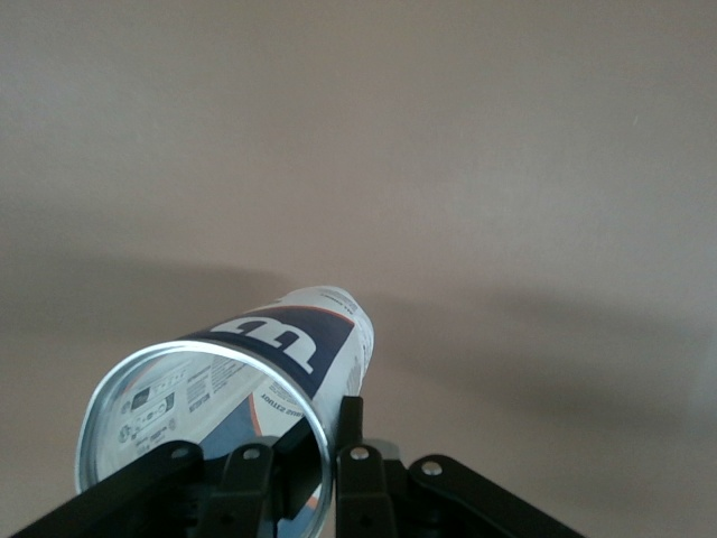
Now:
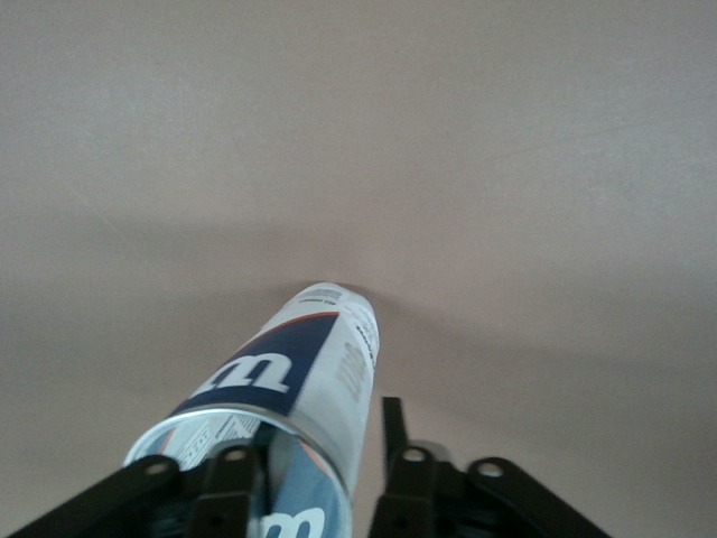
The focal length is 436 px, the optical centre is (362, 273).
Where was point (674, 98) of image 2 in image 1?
[534, 217]
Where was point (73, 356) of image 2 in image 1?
[65, 369]
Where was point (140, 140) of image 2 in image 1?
[157, 197]
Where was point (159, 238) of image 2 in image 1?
[163, 275]
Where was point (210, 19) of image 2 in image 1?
[228, 116]
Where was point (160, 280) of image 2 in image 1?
[159, 309]
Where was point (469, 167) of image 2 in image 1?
[407, 246]
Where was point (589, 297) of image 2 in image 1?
[477, 339]
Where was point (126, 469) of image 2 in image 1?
on the gripper
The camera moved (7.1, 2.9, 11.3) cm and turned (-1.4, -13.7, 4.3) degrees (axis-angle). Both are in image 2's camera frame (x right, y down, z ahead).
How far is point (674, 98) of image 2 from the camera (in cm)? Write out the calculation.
Match in image 1: (534, 217)
Lens distortion: small
Corrected for the turn = (534, 217) rotated by (1.4, 13.7, -4.3) degrees = (665, 179)
Disparity in y = 179 − 98 = 81 px
Pixels from centre = 179 − 273 = -94 px
Depth = (focal length × move down − pixels from centre × move ahead) / disparity = (436 × 2.9 − (-94) × 11.3) / 81 = (1264.4 − (-1062.2)) / 81 = 2326.6 / 81 = 28.7 cm
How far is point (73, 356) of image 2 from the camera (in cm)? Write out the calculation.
Match in image 1: (65, 369)
Lens distortion: small
Corrected for the turn = (65, 369) rotated by (1.4, 13.7, -4.3) degrees = (206, 363)
Disparity in x = 206 − 73 = 133 px
Pixels from centre = 206 − 362 = -156 px
Depth = (focal length × move right − pixels from centre × move ahead) / disparity = (436 × 7.1 − (-156) × 11.3) / 133 = (3095.6 − (-1762.8)) / 133 = 4858.4 / 133 = 36.5 cm
